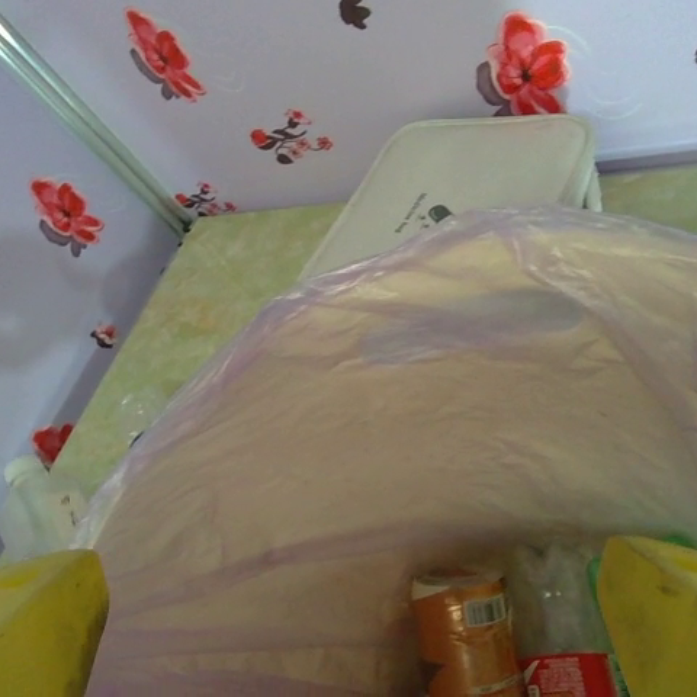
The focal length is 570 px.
The distance from the gripper fingertips to the orange-labelled bottle is what? No need to be exact. Answer: 262 mm
The distance from the gripper fingertips to the pink-lined bin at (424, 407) is what? No need to be exact. Answer: 178 mm
